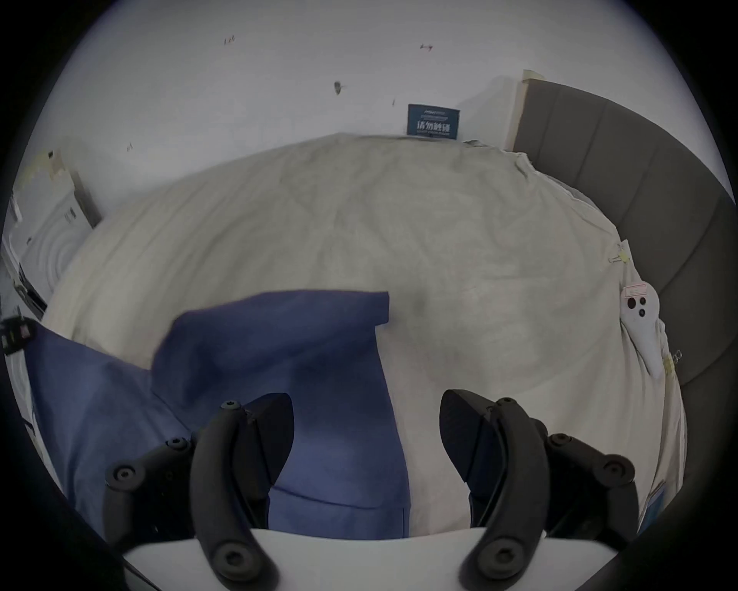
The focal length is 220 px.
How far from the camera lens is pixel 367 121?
56.8cm

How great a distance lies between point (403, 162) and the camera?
0.381m

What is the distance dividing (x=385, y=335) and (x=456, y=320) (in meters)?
0.061

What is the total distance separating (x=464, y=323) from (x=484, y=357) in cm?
3.3

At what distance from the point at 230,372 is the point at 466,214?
0.322 metres

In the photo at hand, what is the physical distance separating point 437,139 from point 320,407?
0.766 m

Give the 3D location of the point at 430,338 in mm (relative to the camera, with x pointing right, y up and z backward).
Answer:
(47, -33, -162)

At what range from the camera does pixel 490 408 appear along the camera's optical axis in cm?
7.7

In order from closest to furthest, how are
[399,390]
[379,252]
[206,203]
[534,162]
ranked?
[399,390]
[379,252]
[206,203]
[534,162]

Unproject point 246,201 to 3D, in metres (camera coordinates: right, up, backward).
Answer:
(-0.211, 0.162, -0.314)

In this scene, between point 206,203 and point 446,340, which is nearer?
point 446,340

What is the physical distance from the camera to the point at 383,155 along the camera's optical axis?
0.413 m

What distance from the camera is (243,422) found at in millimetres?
66

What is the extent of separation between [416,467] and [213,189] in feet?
1.974

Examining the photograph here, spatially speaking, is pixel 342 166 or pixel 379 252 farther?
pixel 342 166

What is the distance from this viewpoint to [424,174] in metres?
0.342

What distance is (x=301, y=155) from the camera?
1.494 ft

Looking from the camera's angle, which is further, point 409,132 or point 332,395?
point 409,132

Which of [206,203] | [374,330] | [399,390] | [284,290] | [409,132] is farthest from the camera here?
[409,132]

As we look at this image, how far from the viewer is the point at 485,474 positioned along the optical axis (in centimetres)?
5.6

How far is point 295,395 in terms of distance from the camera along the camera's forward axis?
0.484 feet

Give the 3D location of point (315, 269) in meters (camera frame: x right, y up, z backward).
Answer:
(-0.053, 0.026, -0.208)

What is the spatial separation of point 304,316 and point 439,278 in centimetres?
12.5
